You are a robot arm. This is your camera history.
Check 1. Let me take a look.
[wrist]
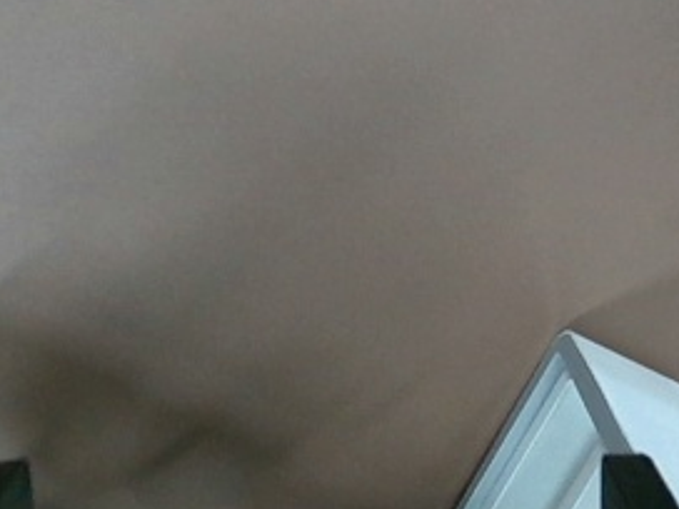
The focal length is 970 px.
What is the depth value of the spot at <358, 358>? The depth is 50.2 centimeters.
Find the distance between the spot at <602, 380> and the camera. It's about 44.1 centimeters away.
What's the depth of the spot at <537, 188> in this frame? I'd say 46.5 centimeters.
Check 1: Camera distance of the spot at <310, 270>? The camera is 48.4 centimeters from the spot at <310, 270>.
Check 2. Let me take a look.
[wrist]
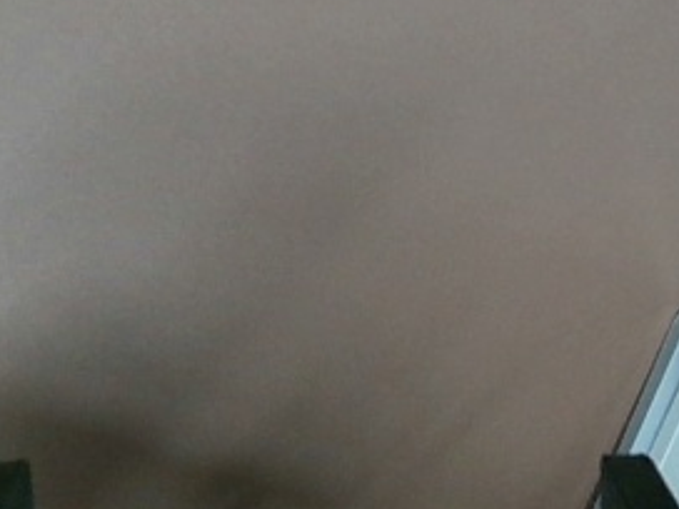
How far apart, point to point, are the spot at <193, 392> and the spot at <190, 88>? roughly 12.8 centimeters
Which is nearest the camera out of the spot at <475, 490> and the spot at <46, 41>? Pretty sure it's the spot at <46, 41>.
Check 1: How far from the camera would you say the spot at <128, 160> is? The depth is 46.4 centimeters.
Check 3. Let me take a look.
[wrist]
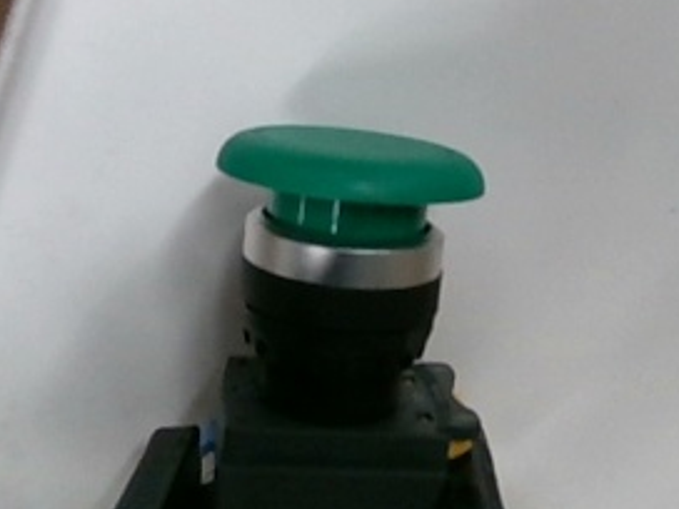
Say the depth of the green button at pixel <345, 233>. 12.5 centimeters from the camera.
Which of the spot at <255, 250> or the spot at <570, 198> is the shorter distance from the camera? The closer one is the spot at <255, 250>.
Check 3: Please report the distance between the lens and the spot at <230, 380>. Its depth is about 14.4 centimeters.
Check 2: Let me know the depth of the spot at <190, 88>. Its depth is about 36.3 centimeters.
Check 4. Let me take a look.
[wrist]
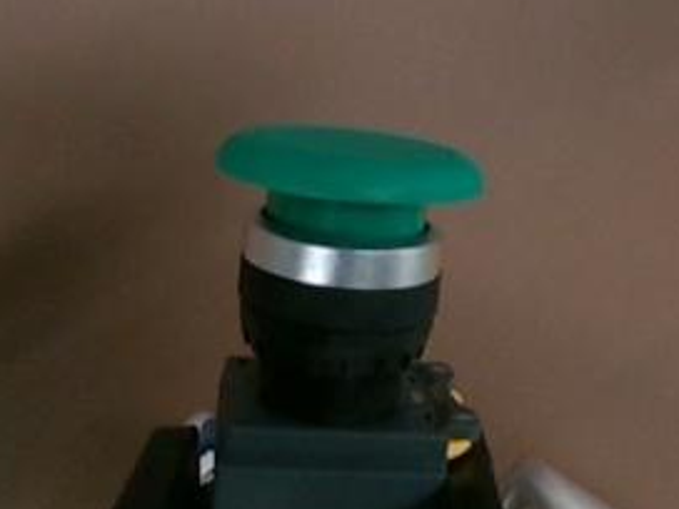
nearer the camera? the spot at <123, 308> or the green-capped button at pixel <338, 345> The green-capped button at pixel <338, 345> is closer.
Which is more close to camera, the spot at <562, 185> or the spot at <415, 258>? The spot at <415, 258>.
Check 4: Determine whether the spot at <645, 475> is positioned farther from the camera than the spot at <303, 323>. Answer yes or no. Yes.
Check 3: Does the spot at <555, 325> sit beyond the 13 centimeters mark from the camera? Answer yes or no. Yes.
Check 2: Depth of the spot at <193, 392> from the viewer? It's roughly 41.0 centimeters from the lens.
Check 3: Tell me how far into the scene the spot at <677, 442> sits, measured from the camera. Close to 17.9 centimeters.
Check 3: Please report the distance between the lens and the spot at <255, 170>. That's 12.5 centimeters.
